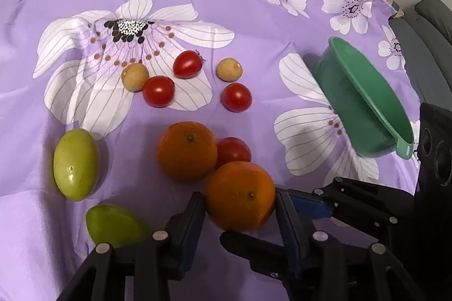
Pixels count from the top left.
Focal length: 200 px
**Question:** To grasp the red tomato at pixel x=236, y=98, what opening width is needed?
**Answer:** Close to 1.1 in.

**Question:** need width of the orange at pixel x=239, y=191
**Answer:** I'd put it at 1.6 in.

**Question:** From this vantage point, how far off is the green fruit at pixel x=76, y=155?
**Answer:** Estimated at 3.5 in.

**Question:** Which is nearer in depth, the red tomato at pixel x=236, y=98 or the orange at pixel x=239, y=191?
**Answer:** Looks like the orange.

